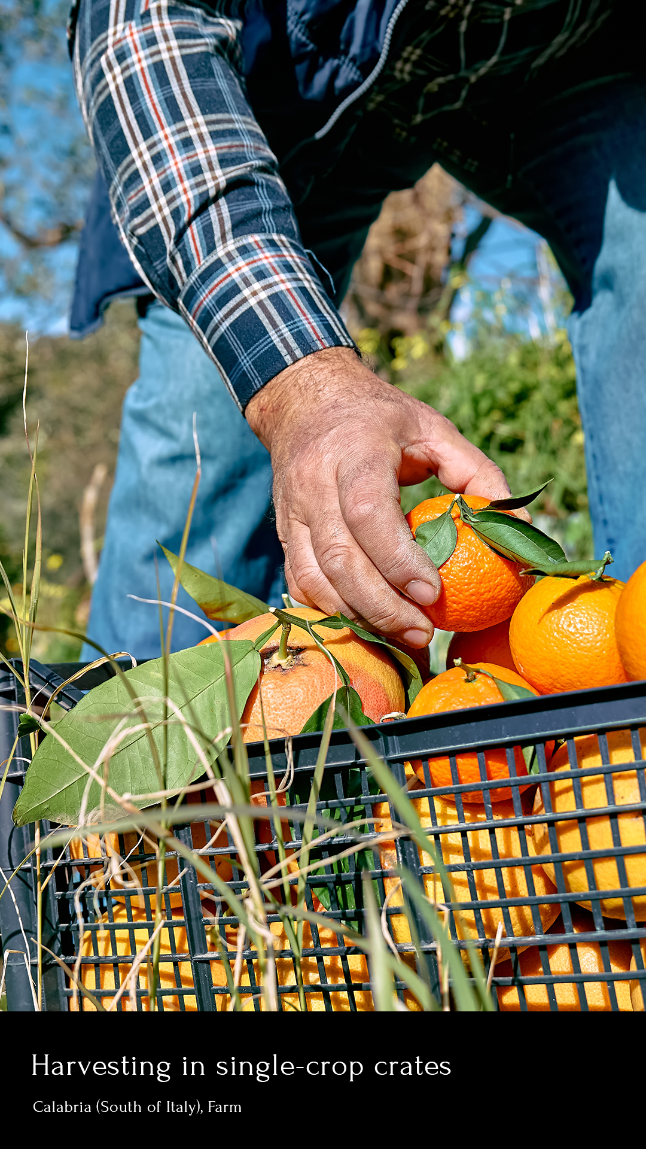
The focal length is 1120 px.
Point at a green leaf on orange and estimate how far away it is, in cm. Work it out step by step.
Pixel: (133, 751)
Edges: (14, 811), (258, 655)
Span in the image = √((258 − 14)² + (811 − 655)²) = 290 px
Actual span ≈ 13.1 cm
Distance = focal length × actual span ÷ span in the image = 1120 × 13.1 ÷ 290 = 50.6 cm
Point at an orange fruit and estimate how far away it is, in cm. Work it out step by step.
Pixel: (470, 875)
Edges: (374, 812), (551, 923)
Span in the image = √((551 − 374)² + (923 − 812)²) = 209 px
Actual span ≈ 9.0 cm
Distance = focal length × actual span ÷ span in the image = 1120 × 9.0 ÷ 209 = 48.2 cm
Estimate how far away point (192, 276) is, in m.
0.692
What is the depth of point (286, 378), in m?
0.651
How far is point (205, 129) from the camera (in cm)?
69.3
